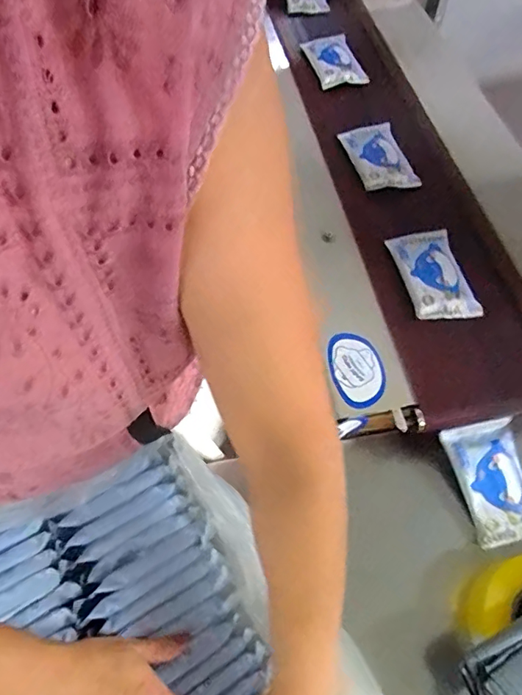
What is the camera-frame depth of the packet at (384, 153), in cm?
78.0
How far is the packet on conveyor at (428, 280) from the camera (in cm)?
66.9
